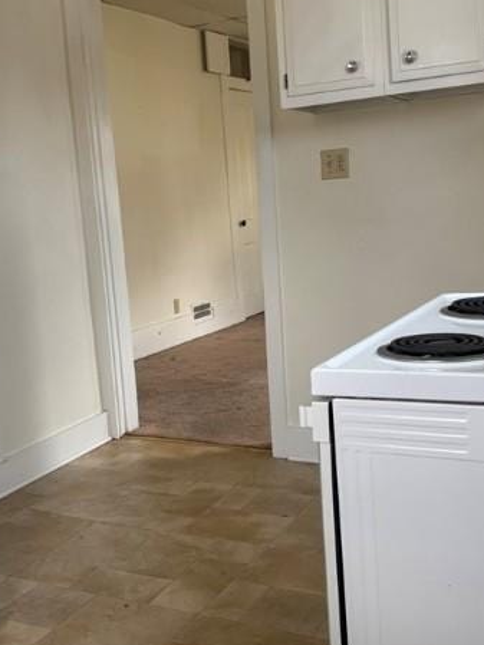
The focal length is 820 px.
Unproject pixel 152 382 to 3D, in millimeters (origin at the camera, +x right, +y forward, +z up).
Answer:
(-560, 5129, -379)

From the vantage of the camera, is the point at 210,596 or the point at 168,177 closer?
the point at 210,596

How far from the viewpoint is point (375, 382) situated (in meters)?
1.04

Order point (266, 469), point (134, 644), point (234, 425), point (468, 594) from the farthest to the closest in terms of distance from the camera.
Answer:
point (234, 425) → point (266, 469) → point (134, 644) → point (468, 594)

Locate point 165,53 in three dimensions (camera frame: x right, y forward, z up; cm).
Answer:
(-58, 617, 203)

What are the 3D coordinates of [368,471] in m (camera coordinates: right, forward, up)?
(0.16, 1.04, -0.19)

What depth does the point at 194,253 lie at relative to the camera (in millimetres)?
6608

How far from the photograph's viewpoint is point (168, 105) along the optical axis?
6.22 m

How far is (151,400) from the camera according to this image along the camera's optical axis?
4.69 metres

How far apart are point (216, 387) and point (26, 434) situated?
1628 mm

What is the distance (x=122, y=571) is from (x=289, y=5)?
199 centimetres

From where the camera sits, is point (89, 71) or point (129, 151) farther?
point (129, 151)

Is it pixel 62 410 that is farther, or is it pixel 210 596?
pixel 62 410

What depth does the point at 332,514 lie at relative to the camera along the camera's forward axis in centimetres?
108

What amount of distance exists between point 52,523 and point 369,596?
85.1 inches

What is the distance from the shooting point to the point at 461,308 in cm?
150

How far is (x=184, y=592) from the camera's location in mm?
2430

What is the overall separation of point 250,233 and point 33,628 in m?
5.49

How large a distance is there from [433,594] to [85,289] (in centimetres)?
301

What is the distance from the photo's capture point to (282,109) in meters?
3.28

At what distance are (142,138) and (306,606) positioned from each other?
14.1ft

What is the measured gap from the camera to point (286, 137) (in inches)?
130

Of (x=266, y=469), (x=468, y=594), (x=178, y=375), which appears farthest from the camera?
(x=178, y=375)
